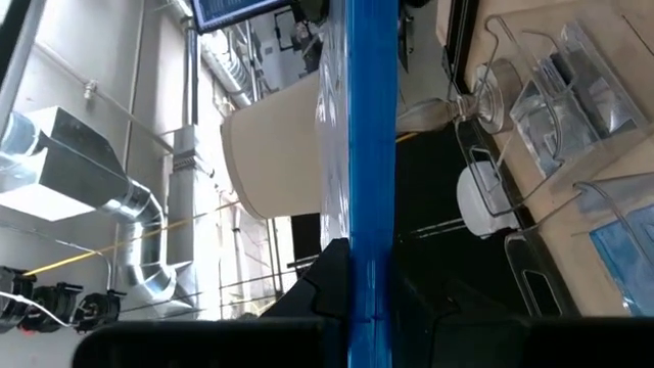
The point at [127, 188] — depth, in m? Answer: The point at [127, 188] lies at roughly 2.20 metres from the camera.
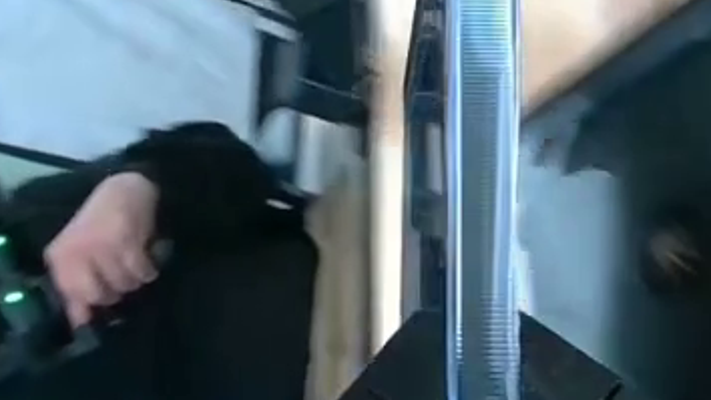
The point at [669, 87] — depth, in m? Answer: The point at [669, 87] lies at roughly 0.20 metres from the camera.
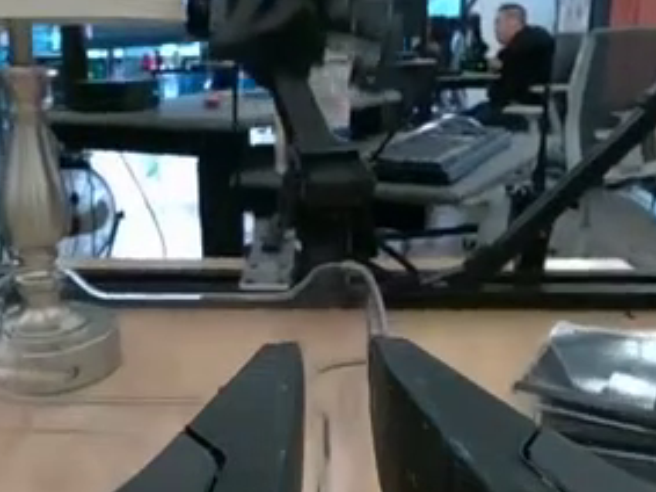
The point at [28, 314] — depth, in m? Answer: The point at [28, 314] lies at roughly 0.58 metres from the camera.
